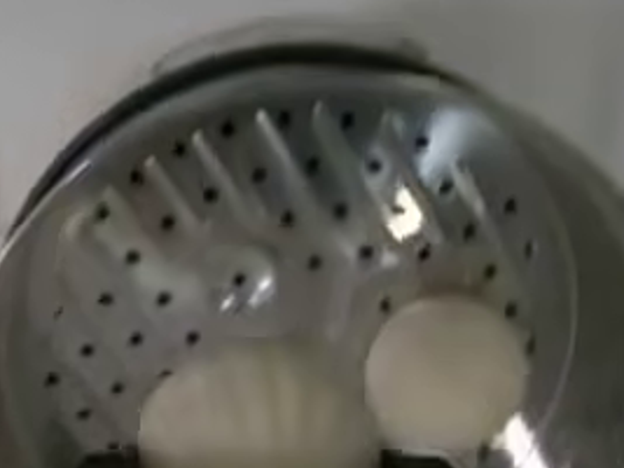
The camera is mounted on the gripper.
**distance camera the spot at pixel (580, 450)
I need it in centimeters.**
Around 38.3 centimeters.

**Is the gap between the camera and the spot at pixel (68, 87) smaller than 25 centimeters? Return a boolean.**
False

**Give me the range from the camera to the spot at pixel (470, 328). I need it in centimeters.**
Around 35.6 centimeters.

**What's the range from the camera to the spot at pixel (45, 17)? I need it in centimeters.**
Around 44.1 centimeters.

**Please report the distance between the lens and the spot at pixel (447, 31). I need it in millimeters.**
Around 488 millimeters.

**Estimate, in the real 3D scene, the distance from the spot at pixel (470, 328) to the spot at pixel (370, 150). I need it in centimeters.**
Around 9.1 centimeters.

